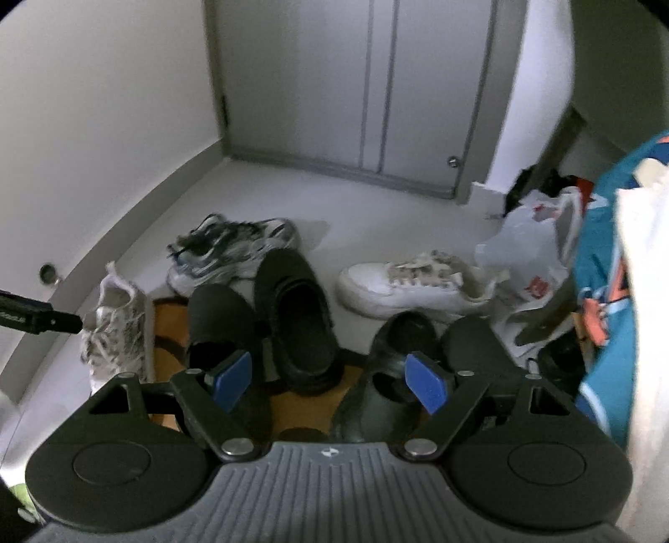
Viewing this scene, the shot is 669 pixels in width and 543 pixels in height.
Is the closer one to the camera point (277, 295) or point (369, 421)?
point (369, 421)

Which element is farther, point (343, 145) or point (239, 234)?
point (343, 145)

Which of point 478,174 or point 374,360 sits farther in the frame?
point 478,174

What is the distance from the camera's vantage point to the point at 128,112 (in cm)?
50.0

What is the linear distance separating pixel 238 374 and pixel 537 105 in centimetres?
74.0

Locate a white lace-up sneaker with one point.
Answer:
(418, 284)

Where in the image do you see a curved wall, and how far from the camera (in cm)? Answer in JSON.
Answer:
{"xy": [104, 146], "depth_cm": 47.7}

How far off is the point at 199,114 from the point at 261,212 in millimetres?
367

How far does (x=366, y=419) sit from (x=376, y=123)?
0.65m

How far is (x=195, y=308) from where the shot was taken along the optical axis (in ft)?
1.44

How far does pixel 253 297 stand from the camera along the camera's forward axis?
51.1 centimetres

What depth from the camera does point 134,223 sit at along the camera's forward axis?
0.62 metres

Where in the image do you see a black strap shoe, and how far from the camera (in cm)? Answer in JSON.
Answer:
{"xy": [393, 368], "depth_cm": 35.6}

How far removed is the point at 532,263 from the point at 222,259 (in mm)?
522

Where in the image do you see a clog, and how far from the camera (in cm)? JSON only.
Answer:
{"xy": [297, 317], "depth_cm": 43.0}

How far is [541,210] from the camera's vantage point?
437 millimetres

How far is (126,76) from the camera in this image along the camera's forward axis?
0.45 metres

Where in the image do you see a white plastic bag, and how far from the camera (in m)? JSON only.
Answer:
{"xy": [531, 255], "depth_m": 0.437}

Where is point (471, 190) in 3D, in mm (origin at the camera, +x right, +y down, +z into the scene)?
(349, -230, 700)

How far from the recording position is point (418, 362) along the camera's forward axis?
0.12m

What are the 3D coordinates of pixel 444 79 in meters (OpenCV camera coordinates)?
(0.245, -0.443, 0.540)

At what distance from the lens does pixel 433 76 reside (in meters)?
0.54
